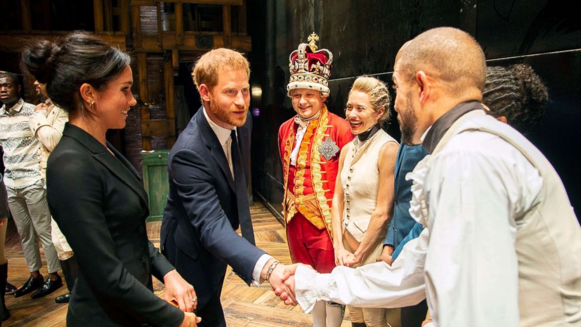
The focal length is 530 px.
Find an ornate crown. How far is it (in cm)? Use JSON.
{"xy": [310, 67], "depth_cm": 263.6}
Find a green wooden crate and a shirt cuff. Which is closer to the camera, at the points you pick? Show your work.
Green wooden crate: pixel (156, 181), depth ≈ 495.3 cm
Shirt cuff: pixel (310, 287), depth ≈ 167.2 cm
Compare the depths: 167.2 < 495.3
Closer: shirt cuff
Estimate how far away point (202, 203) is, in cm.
178.1
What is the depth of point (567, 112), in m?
1.585
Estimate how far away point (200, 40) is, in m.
5.144
